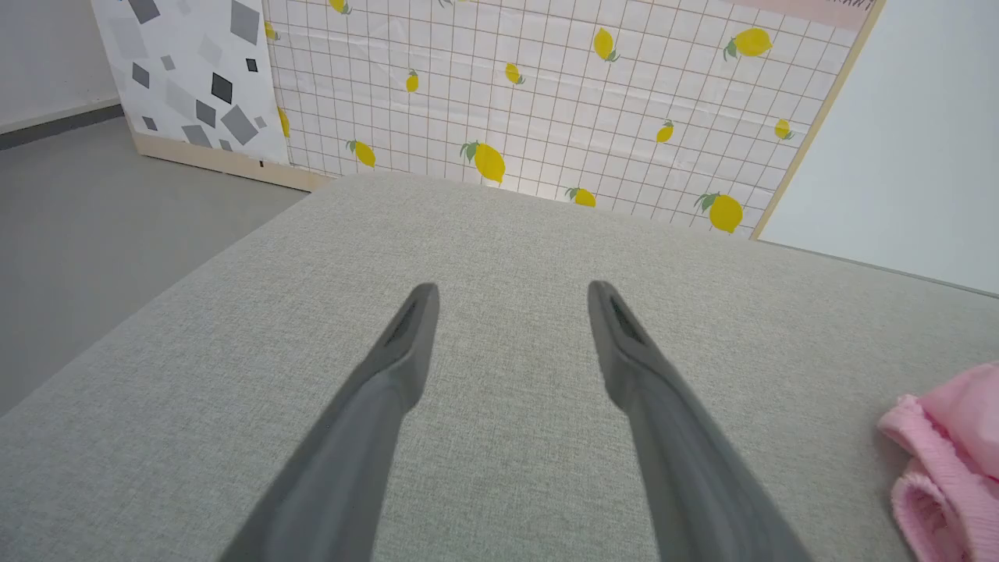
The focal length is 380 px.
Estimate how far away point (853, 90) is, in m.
0.86
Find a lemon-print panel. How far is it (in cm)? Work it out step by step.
Position in the image: (547, 101)
Edge pixels: (287, 118), (817, 118)
Size in the image = 817 - 287 = 530 px
Actual size ≈ 122.9 cm
Depth = focal length × actual size / size in the image = 380 × 122.9 / 530 = 88.1 cm
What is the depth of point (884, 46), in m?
0.80
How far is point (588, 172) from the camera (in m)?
0.92
